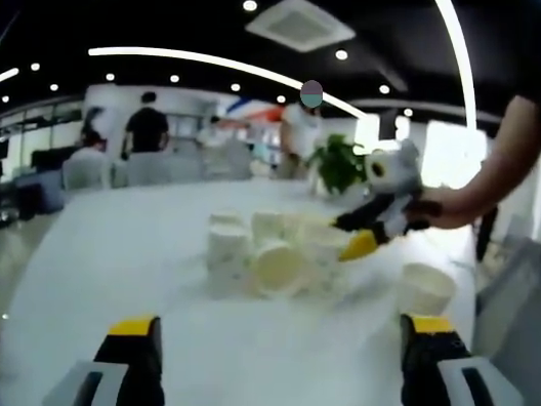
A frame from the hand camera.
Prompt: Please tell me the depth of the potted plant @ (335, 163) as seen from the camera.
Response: 87.0 centimetres

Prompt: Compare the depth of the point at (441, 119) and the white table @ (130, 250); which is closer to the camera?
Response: the white table @ (130, 250)

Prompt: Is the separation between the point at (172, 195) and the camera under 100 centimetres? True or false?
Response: true

